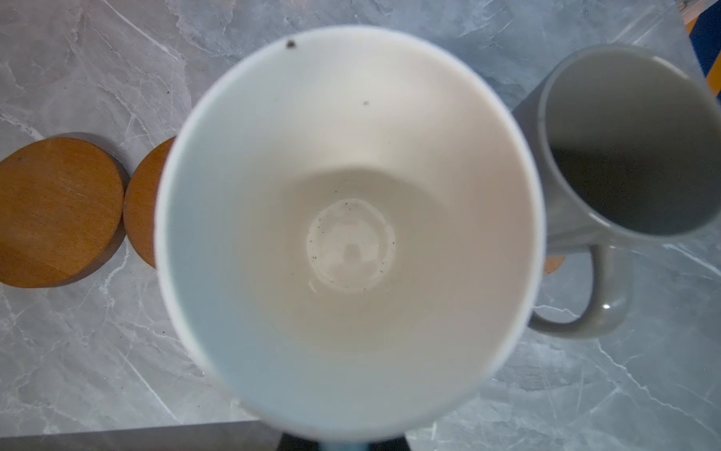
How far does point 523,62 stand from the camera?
262 mm

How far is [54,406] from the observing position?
178mm

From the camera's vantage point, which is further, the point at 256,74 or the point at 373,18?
the point at 373,18

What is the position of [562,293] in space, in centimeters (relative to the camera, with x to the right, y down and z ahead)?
(16.0, 5.0, 22.2)

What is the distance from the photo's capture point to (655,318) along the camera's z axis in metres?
0.22

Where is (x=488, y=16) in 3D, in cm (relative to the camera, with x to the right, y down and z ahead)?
(12.7, -19.5, 27.0)

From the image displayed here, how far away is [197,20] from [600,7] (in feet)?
1.32

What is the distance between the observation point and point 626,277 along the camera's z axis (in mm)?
112

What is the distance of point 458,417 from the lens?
0.649ft

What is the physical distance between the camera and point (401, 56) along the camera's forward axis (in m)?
0.07

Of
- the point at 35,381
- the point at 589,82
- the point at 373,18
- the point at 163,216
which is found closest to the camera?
the point at 163,216

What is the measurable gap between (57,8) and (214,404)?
363 millimetres

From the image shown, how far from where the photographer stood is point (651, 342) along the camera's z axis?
0.22 m

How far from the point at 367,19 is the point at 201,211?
0.27m

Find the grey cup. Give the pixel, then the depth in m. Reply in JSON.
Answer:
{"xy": [638, 146], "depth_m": 0.135}

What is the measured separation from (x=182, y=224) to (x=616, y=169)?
195 mm

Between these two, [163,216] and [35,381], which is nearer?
[163,216]

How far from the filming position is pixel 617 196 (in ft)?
0.48
